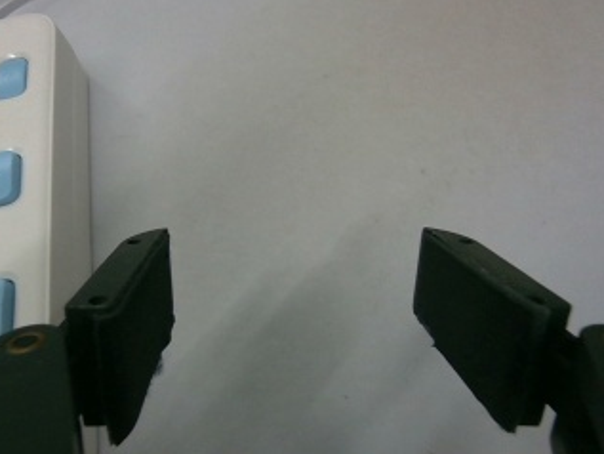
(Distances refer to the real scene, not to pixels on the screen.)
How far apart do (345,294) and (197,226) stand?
0.06 m

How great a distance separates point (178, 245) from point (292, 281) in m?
0.04

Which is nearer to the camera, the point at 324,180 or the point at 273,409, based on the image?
the point at 273,409

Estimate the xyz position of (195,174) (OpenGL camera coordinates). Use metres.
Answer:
(-0.041, 0.020, -0.155)

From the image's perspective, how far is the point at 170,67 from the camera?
17.7cm

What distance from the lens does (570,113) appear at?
167 millimetres

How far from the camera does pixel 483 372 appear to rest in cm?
7.9

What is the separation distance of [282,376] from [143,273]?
0.07 meters

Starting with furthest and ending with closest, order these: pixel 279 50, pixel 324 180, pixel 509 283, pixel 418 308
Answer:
1. pixel 279 50
2. pixel 324 180
3. pixel 418 308
4. pixel 509 283

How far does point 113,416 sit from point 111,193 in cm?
10.5

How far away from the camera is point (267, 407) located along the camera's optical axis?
0.404 ft

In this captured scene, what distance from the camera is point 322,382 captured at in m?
0.13

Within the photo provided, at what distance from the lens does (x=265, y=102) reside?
0.555 feet

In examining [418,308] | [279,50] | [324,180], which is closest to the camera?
[418,308]

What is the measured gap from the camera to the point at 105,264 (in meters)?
0.08

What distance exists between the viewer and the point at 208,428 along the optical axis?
0.12 meters

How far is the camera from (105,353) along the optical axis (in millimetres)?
62

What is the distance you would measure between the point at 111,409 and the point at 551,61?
199mm

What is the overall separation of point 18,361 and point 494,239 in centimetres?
14.0

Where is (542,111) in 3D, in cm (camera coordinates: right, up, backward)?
(9.1, 4.4, -16.8)

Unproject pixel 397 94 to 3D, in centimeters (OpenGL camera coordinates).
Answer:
(3.8, 5.3, -17.1)

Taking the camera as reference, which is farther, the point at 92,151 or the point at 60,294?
the point at 92,151

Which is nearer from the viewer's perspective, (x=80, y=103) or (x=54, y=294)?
(x=54, y=294)
